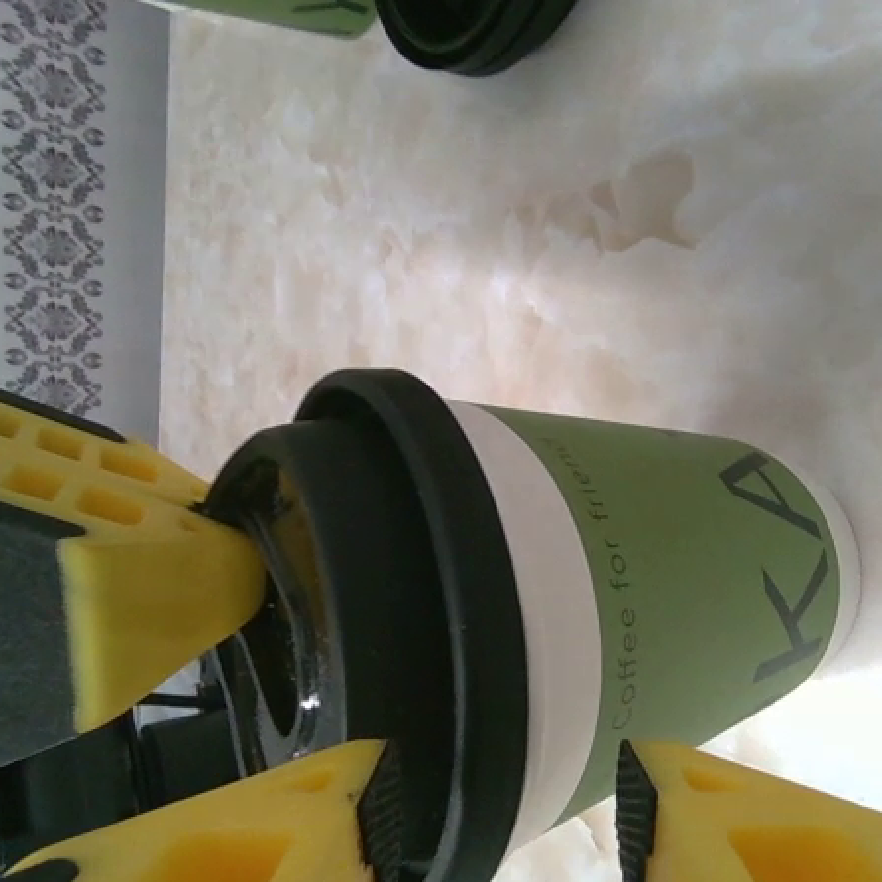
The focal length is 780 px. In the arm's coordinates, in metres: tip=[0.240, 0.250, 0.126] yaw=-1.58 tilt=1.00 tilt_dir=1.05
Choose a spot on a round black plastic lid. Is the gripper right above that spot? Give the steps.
Round black plastic lid: at (472, 38)
Spot straight below the gripper: (522, 775)
Error right in the image ≈ -0.124 m
Error up in the image ≈ 0.166 m
Image right, in the arm's axes = (cos(yaw), sin(yaw)) = (cos(-1.58), sin(-1.58)) = (-0.009, -1.000)
Image up, in the arm's axes = (-sin(yaw), cos(yaw)) = (1.000, -0.009)
Move = error right · image right + error up · image up = -0.124 · (-0.009, -1.000) + 0.166 · (1.000, -0.009) = (0.167, 0.123) m
Target = tip + move = (0.240, 0.250) + (0.167, 0.123) = (0.407, 0.373) m
Distance to move = √(0.167² + 0.123²) = 0.207 m
Lined up (within 0.02 m)? 0.207 ≥ 0.02, so no
